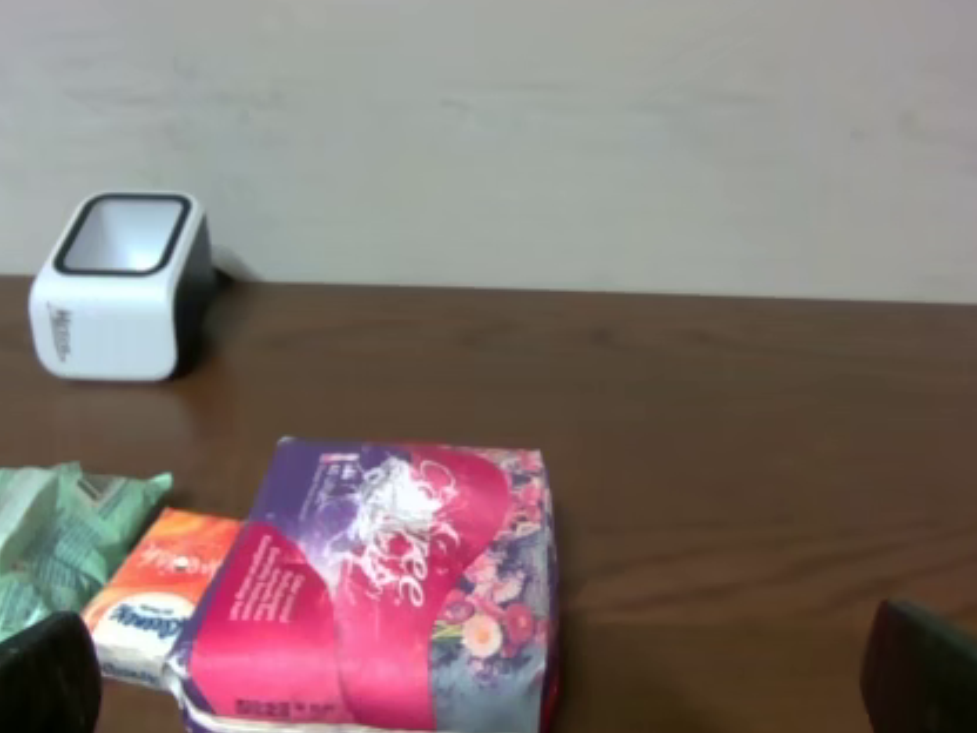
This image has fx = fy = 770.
Question: If this photo were rotated a quarter turn clockwise, which part would the white scanner end up in, top or bottom? Format: JSON
Answer: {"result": "top"}

Question: Suppose someone insists the purple tissue pack is not closer to the camera than the white scanner. Are they wrong or right? Format: JSON
Answer: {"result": "wrong"}

Question: If the white scanner were pushed to the right in the image, would it end up nearer the photo's centre? Format: JSON
Answer: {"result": "yes"}

Question: Relative to the purple tissue pack, does the white scanner belong to the foreground or the background of the shot? Format: JSON
Answer: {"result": "the background"}

